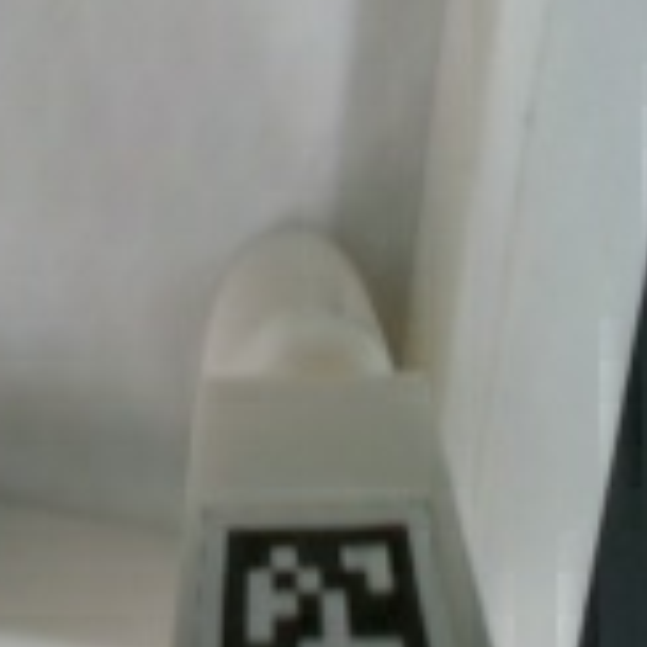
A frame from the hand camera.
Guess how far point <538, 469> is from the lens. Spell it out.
Thirteen centimetres.

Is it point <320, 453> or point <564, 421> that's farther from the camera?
Point <564, 421>.

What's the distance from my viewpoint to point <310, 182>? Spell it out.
Fifteen centimetres.

